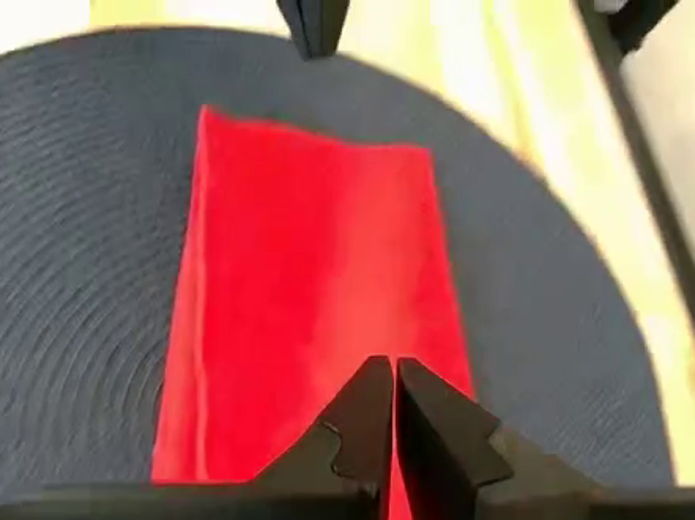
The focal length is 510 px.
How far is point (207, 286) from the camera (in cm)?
20.3
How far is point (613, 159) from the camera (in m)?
0.30
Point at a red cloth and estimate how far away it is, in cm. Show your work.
Pixel: (315, 289)
Edge pixels: (177, 294), (461, 333)
Size in the image = sqrt((461 - 177)^2 + (333 - 294)^2) = 287 px
Actual size: about 12.2 cm
Distance = focal length * actual size / size in the image = 510 * 12.2 / 287 = 21.7 cm
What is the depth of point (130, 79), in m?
0.23
